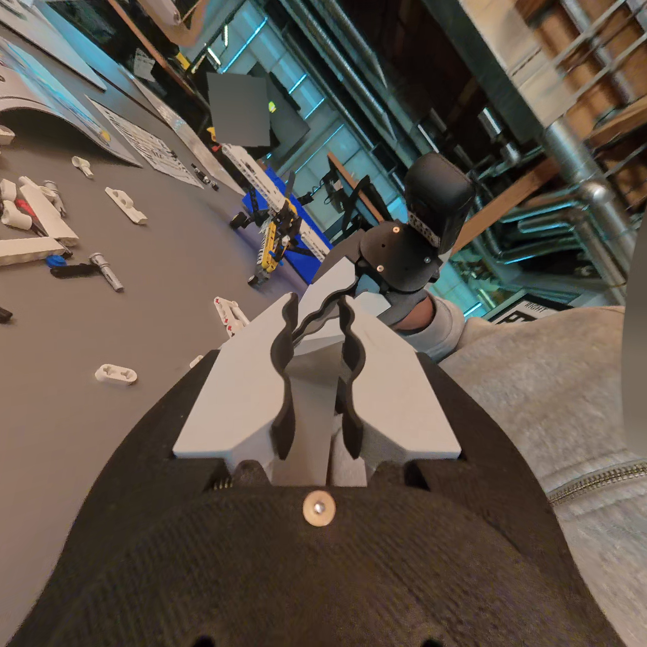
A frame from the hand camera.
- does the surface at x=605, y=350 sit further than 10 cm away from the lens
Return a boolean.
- true
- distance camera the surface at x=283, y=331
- The camera sees the surface at x=283, y=331 at a depth of 10.4 cm.
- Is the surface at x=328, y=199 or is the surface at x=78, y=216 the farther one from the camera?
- Comparing the surface at x=78, y=216 and the surface at x=328, y=199, the more distant object is the surface at x=328, y=199.
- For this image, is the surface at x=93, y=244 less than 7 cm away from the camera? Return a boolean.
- false
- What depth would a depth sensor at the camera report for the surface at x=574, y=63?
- From the lens, the surface at x=574, y=63 is about 232.2 cm away.
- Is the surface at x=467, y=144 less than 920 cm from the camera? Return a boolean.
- true
